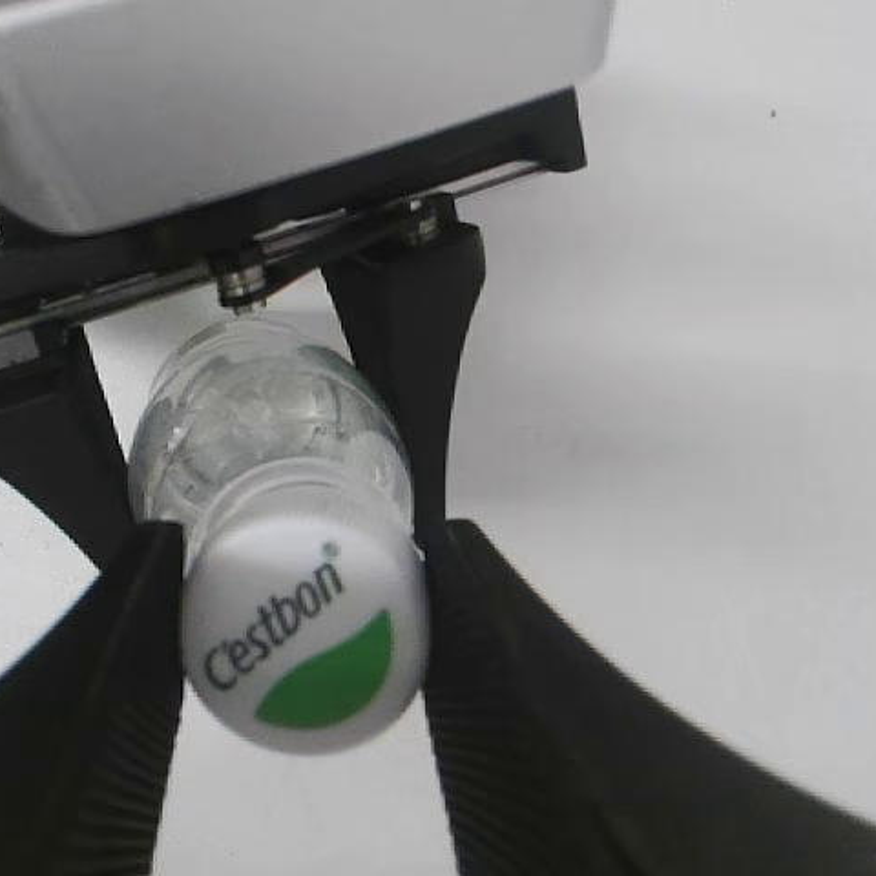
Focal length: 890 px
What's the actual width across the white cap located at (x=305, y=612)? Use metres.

0.029 metres

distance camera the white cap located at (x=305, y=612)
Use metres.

0.105 metres

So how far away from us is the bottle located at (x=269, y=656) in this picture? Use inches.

4.2 inches

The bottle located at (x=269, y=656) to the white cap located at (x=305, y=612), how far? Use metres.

0.007 metres

